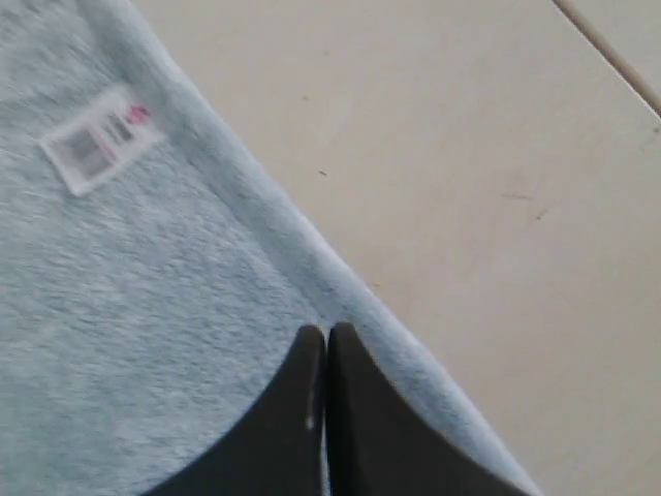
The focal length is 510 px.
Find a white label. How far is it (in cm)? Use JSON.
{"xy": [101, 138], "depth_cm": 24.8}
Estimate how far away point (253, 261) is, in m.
0.229
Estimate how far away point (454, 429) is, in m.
0.206
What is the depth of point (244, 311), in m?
0.227
